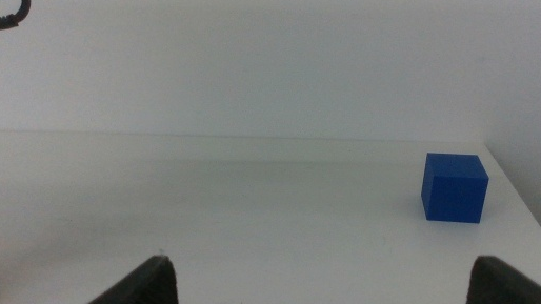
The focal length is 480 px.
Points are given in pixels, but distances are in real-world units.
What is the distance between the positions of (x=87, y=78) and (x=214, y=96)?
169 mm

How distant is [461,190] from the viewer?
0.45 metres

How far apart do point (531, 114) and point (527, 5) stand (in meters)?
0.14

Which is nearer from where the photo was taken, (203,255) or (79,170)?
(203,255)

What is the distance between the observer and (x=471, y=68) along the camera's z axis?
1.950ft

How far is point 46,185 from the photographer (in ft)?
1.79

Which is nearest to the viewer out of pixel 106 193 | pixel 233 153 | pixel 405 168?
pixel 106 193

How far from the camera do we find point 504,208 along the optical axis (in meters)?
0.49

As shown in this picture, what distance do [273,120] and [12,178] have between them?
0.32 metres

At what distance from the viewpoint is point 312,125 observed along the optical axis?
651 mm

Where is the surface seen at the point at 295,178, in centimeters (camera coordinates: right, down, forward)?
(2.9, 3.1, 55.5)

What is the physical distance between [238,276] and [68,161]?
313 mm

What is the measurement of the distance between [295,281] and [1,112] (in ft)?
1.71

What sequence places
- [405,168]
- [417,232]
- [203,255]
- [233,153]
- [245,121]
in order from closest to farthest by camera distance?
[203,255] < [417,232] < [405,168] < [233,153] < [245,121]

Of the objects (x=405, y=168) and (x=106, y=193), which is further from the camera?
(x=405, y=168)

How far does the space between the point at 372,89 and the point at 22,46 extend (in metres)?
0.46

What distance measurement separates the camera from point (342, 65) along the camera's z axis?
2.007 ft

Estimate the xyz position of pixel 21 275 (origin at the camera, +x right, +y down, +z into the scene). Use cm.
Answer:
(-20.3, 10.1, 40.2)

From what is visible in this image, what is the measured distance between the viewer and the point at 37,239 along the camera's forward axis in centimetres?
44.9

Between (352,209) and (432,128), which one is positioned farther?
(432,128)

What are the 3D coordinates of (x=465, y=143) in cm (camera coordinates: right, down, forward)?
(26.5, -1.2, 63.6)

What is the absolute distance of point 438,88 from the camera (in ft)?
2.00

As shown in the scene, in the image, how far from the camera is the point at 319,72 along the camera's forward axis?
619mm
